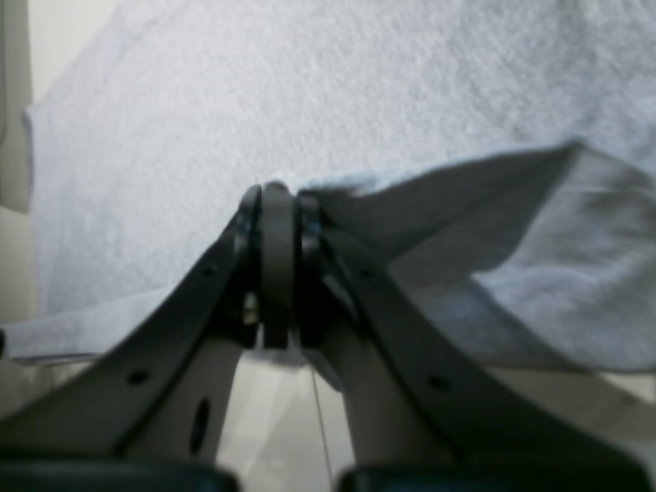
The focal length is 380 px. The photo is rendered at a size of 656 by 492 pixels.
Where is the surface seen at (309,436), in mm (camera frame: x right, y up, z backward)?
(-13, -122, -238)

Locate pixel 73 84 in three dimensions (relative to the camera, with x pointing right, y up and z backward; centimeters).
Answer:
(-32.7, 20.8, -44.6)

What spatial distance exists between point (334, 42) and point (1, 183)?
67.5cm

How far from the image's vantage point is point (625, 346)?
0.151m

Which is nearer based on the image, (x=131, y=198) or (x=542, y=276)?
(x=542, y=276)

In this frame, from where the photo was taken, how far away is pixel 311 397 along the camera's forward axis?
238 mm

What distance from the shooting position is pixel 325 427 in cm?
23.2

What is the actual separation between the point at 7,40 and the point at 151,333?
2.785ft

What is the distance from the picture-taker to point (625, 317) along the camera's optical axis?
0.151 metres

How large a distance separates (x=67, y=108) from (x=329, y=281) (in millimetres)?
531

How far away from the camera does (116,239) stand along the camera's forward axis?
1.228 feet

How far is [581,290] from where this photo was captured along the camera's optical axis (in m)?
0.156

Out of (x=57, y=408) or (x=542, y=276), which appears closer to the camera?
(x=57, y=408)

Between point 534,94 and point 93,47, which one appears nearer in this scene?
point 534,94

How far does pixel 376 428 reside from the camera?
7.0 centimetres

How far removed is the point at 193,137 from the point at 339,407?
0.242m

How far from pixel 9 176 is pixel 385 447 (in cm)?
75.9

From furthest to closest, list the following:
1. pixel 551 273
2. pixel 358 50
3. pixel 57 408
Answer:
pixel 358 50 → pixel 551 273 → pixel 57 408

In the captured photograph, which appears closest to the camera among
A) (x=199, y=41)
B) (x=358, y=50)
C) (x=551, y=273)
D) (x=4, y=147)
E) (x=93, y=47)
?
(x=551, y=273)

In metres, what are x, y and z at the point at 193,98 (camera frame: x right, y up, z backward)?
(-0.118, 0.129, -0.314)

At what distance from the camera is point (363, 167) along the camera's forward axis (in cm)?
22.7

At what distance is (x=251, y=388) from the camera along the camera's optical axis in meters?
0.265

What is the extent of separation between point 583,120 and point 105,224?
415 millimetres
